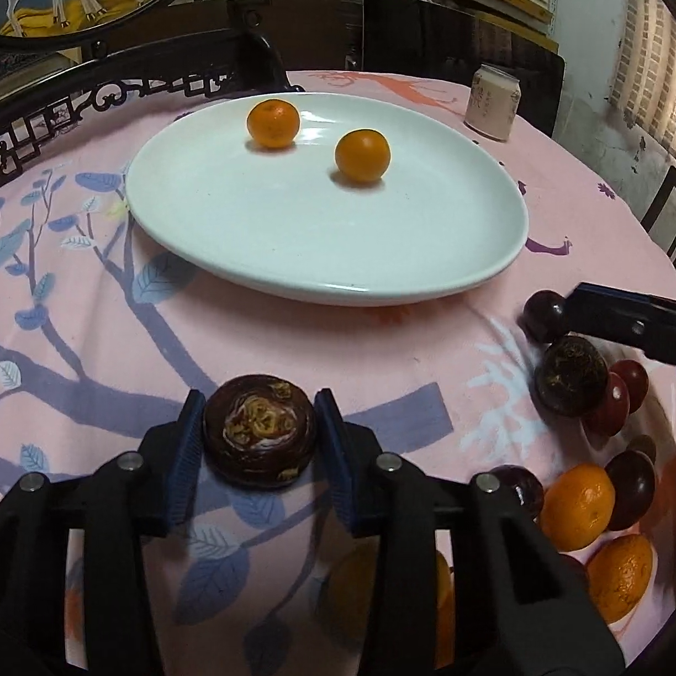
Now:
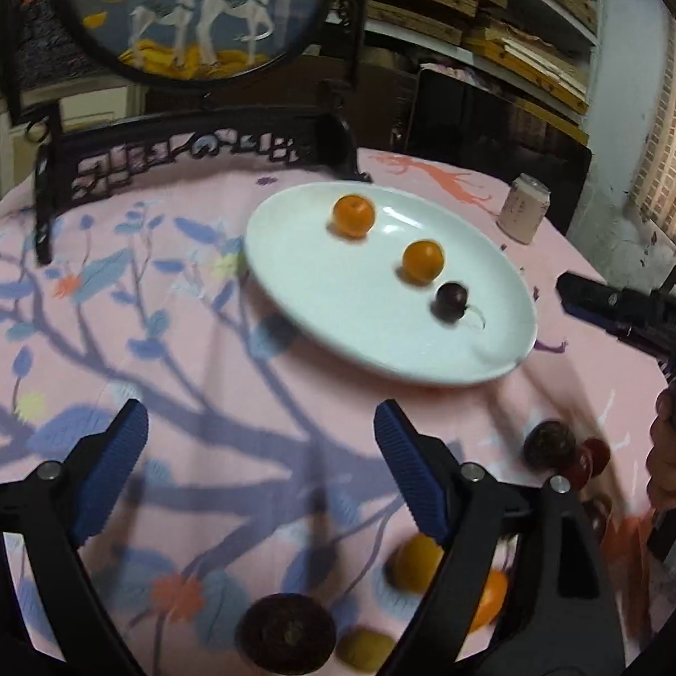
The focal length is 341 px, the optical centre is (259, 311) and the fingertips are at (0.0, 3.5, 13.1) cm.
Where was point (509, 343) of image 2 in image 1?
[491, 240]
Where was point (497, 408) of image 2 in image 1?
[486, 327]
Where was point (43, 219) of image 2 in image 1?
out of view
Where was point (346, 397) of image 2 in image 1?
[263, 339]
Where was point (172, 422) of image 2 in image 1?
[47, 398]
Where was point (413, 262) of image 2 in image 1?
[349, 158]
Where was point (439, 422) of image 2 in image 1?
[402, 355]
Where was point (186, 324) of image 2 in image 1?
[71, 281]
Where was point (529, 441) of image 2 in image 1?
[541, 372]
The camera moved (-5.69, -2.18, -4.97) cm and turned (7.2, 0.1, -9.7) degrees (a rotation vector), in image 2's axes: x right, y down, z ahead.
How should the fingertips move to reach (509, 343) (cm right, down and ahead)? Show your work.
Same point in image 1: (491, 240)
Lens distortion: too large to triangulate
Depth by eye ≈ 20.9 cm
Right of the camera ≈ 19.2 cm
Down from the camera ≈ 2.5 cm
Offset = (right, down, depth) − fingertips = (19.2, 2.5, 20.9) − (0.0, 3.5, 13.1) = (19.2, -1.0, 7.8) cm
Would the fingertips close on that exact spot? no
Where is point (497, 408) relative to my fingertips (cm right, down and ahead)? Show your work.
Same point in image 1: (486, 327)
Lens distortion: too large to triangulate
Depth by eye ≈ 19.0 cm
Right of the camera ≈ 16.8 cm
Down from the camera ≈ 6.9 cm
Offset = (right, down, depth) − fingertips = (16.8, 6.9, 19.0) − (0.0, 3.5, 13.1) = (16.8, 3.4, 5.9) cm
Would the fingertips close on that exact spot? no
